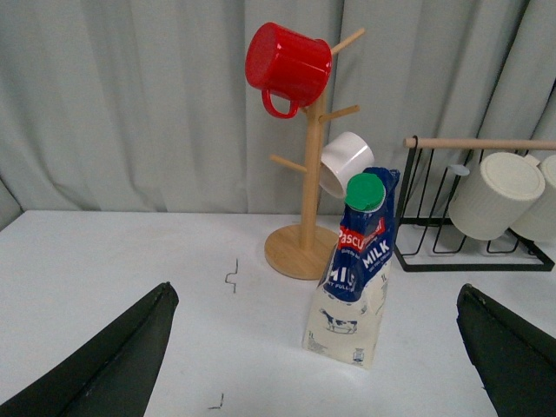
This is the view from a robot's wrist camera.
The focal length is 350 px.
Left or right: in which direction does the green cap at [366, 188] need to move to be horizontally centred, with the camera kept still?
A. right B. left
B. left
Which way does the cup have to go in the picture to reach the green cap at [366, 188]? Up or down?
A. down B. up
A. down
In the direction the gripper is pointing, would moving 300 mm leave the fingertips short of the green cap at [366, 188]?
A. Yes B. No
B. No
